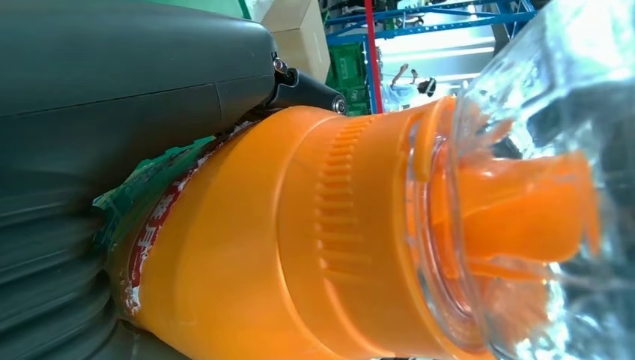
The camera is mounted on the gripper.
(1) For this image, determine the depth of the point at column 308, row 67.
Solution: 31 inches
